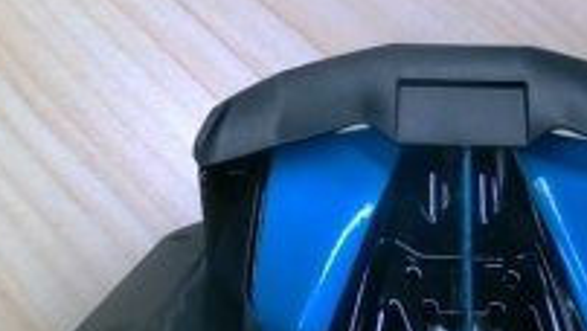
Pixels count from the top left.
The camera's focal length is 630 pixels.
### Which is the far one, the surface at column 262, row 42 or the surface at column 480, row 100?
The surface at column 262, row 42.

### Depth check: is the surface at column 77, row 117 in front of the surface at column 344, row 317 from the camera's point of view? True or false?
False.

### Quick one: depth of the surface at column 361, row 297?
70 mm.

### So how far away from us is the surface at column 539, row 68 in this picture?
74 mm.

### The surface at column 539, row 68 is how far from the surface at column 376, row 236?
28 mm.

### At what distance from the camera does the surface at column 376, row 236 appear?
72 mm.

